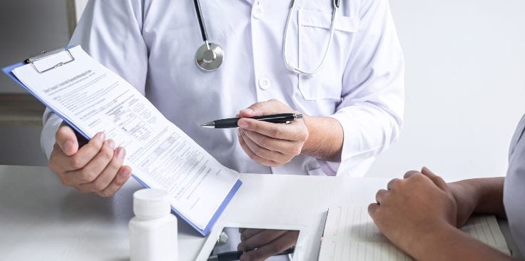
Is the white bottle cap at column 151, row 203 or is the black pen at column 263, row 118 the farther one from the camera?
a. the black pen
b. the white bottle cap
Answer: a
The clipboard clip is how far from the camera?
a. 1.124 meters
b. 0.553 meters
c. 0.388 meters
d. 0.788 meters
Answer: a
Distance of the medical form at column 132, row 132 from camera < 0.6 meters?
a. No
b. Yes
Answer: a
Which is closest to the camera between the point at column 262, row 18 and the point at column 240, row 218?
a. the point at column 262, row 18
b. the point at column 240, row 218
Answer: b
